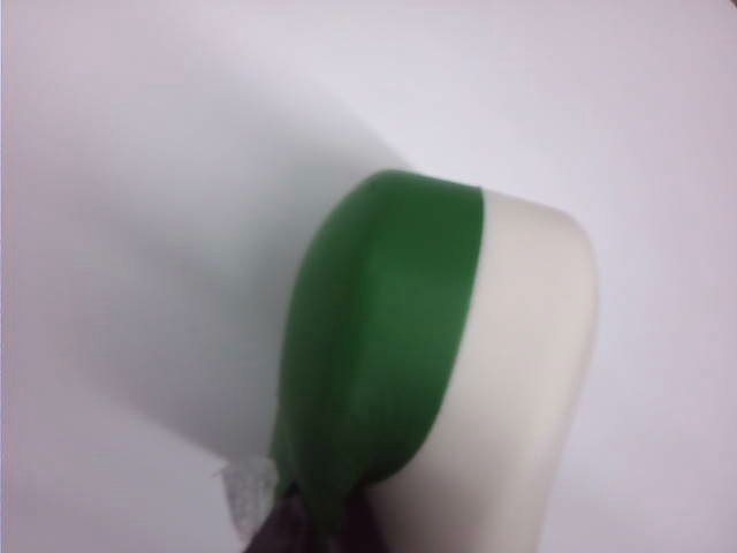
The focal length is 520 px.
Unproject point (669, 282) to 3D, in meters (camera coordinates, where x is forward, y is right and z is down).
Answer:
(0.214, 0.120, 0.003)

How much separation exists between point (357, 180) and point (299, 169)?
1.9 centimetres

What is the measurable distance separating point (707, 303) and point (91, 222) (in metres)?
0.23

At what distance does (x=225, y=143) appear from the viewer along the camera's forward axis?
15.2 centimetres

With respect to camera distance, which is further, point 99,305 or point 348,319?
point 99,305

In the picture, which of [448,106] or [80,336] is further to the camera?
[448,106]

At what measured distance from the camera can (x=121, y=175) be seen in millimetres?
145

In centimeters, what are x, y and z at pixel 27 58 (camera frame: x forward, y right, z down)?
(13.3, -8.9, -5.5)

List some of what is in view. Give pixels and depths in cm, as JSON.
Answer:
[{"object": "mahjong", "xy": [392, 347], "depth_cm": 9.5}]

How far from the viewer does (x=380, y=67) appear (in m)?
0.16

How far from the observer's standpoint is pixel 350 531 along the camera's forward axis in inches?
3.15

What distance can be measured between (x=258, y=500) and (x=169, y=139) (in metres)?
0.10

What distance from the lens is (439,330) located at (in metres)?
0.10

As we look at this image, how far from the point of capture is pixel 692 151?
20.7 cm

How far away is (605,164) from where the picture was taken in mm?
195

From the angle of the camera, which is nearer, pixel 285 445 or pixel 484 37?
pixel 285 445

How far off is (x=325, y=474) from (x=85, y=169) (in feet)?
0.35

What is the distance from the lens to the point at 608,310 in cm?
20.7
